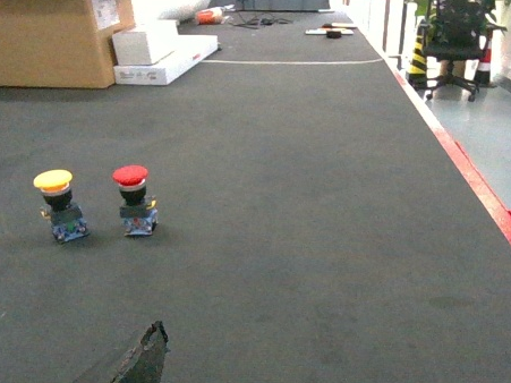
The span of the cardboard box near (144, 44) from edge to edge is 10 cm.
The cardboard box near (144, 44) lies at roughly 115 cm from the camera.
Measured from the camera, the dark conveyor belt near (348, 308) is 44 cm away.
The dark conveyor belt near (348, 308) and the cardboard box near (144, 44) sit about 100 cm from each other.
